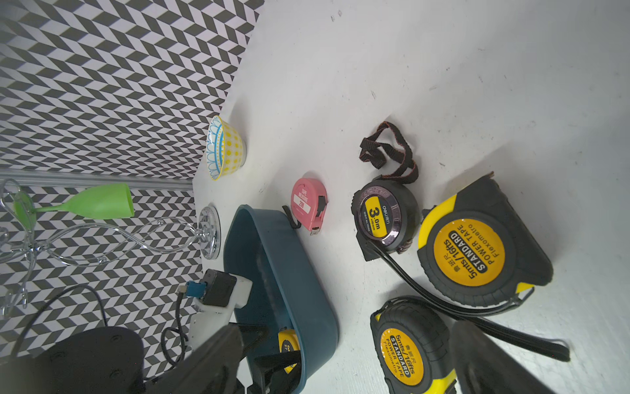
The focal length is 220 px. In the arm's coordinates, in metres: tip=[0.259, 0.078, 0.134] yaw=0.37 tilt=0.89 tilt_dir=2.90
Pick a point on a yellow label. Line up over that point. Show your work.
Yellow label: pixel (469, 249)
Going straight down, the gripper lands at: (425, 280)
Gap right in the picture ≈ 0.027 m
Gap up in the picture ≈ 0.025 m
Picture right, in the arm's axes = (cos(yaw), sin(yaw)) = (cos(0.37), sin(0.37)) = (0.932, 0.362)
Picture up, in the arm's axes = (-sin(yaw), cos(yaw)) = (-0.362, 0.932)
Move = gap right · picture right + gap up · picture up = 0.027 · (0.932, 0.362) + 0.025 · (-0.362, 0.932) = (0.016, 0.033) m
New position = tip + move = (0.259, 0.078) + (0.016, 0.033) = (0.275, 0.111) m
Distance to move = √(0.016² + 0.033²) = 0.037 m
Lined up already (within 0.02 m)? 0.037 ≥ 0.02, so no
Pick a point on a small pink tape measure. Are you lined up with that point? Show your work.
Small pink tape measure: pixel (309, 197)
Going straight down, the gripper lands at: (425, 280)
Gap right in the picture ≈ -0.147 m
Gap up in the picture ≈ 0.057 m
Picture right, in the arm's axes = (cos(yaw), sin(yaw)) = (cos(0.37), sin(0.37)) = (0.932, 0.362)
Picture up, in the arm's axes = (-sin(yaw), cos(yaw)) = (-0.362, 0.932)
Move = gap right · picture right + gap up · picture up = -0.147 · (0.932, 0.362) + 0.057 · (-0.362, 0.932) = (-0.158, 0.000) m
New position = tip + move = (0.259, 0.078) + (-0.158, 0.000) = (0.101, 0.078) m
Distance to move = √((-0.158)² + 0.000²) = 0.158 m
Lined up (within 0.02 m)? 0.158 ≥ 0.02, so no
